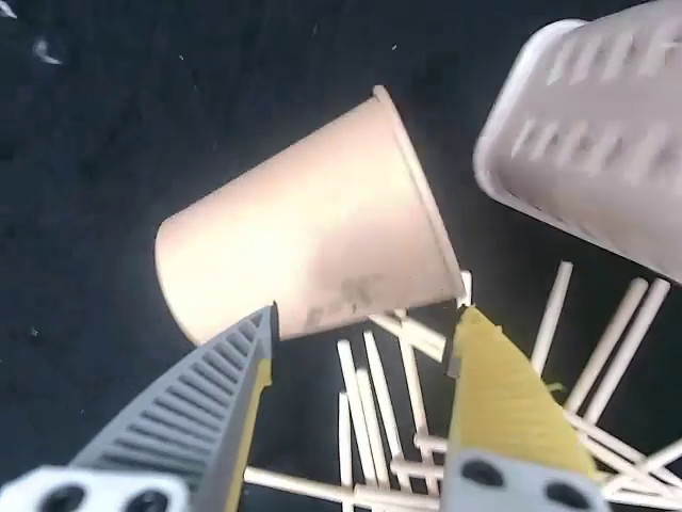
point (209, 444) or point (385, 157) nearer to camera
Point (209, 444).
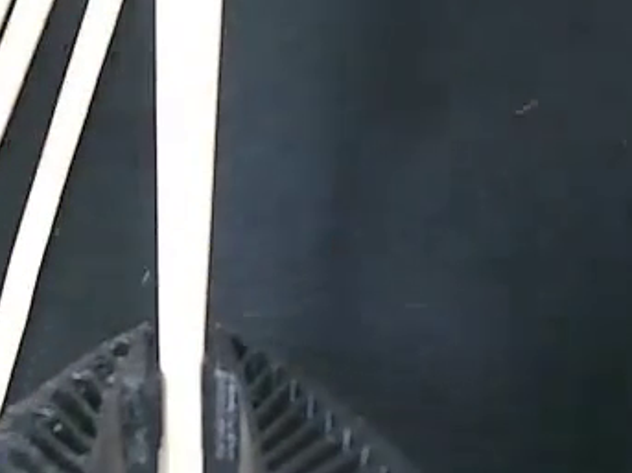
point (80, 391) or point (23, 197) nearer to camera
Point (80, 391).
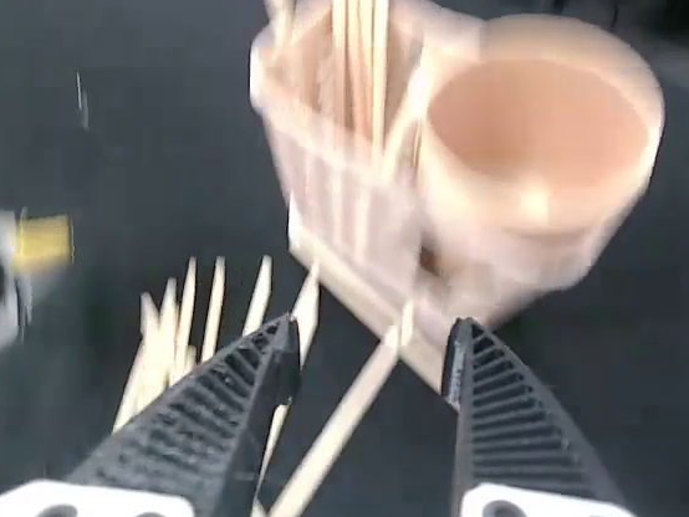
the loose chopstick at (336, 425) or the basket at (342, 196) nearer to camera
The basket.
